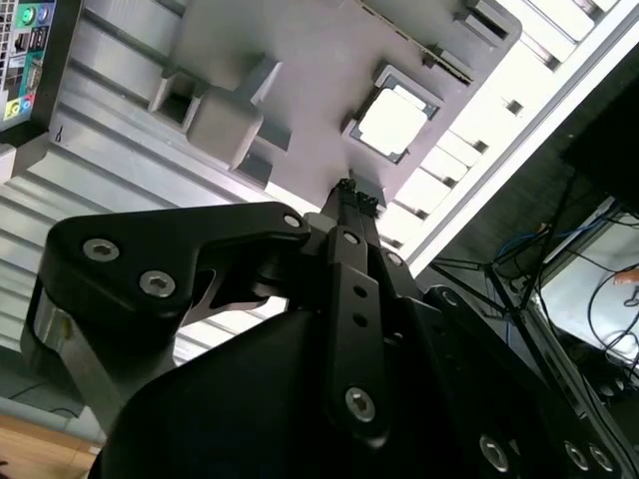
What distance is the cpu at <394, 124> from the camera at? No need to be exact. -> Approx. 31 cm
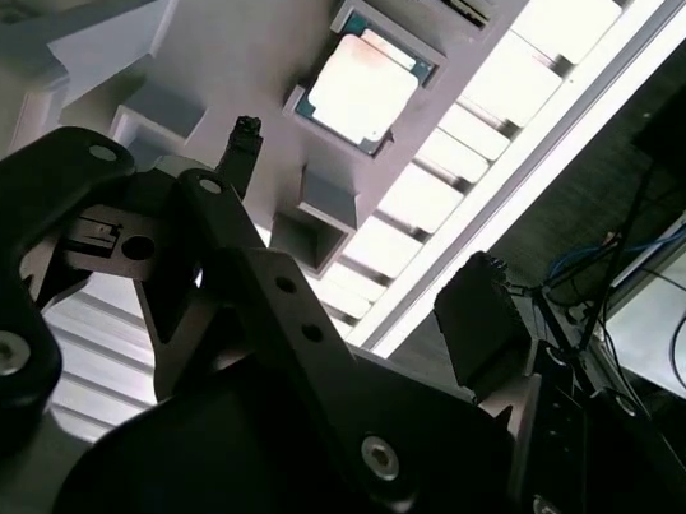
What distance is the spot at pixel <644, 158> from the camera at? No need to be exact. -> Approx. 120 cm
